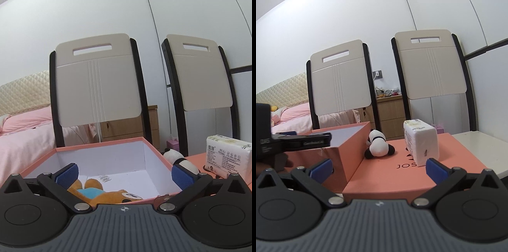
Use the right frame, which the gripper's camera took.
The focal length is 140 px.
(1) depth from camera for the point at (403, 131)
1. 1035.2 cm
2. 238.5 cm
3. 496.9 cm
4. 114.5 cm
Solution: 4.
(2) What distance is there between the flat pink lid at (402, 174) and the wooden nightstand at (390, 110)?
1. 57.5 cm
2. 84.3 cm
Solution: 2.
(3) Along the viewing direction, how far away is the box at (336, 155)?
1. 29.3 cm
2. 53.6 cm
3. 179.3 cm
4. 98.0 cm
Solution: 1.
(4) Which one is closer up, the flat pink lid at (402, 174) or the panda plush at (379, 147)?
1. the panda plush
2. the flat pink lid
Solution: 2.
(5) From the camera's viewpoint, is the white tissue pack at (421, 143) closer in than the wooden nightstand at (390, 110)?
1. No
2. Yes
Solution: 2.
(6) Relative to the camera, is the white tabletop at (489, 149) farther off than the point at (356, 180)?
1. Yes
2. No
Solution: 1.
